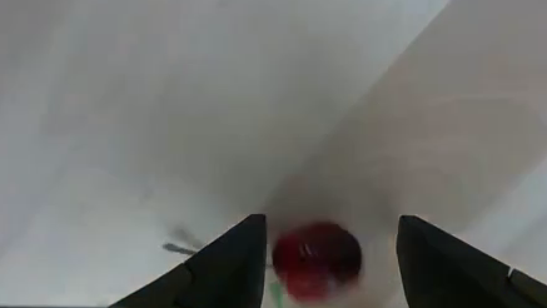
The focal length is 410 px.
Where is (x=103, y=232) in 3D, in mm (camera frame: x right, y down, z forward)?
(-54, 25, 130)

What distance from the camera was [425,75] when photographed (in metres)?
0.12

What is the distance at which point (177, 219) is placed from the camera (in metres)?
0.13

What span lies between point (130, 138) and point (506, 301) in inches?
4.15

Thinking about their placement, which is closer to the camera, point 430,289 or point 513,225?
point 430,289

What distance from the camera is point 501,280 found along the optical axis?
2.65 inches

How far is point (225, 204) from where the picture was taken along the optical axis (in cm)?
12.9

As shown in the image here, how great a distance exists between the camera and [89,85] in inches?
4.76

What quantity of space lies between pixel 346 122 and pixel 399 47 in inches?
1.05

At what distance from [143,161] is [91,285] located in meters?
0.05

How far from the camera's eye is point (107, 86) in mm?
121

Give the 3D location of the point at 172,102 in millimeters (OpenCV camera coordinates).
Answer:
(-30, -15, 122)

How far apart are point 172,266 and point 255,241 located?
57 mm

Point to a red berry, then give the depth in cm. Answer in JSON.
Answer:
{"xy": [316, 258], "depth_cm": 12.8}

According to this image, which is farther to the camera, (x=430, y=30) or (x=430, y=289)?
(x=430, y=30)

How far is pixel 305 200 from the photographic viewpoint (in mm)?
128

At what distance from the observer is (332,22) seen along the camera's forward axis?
0.382 feet
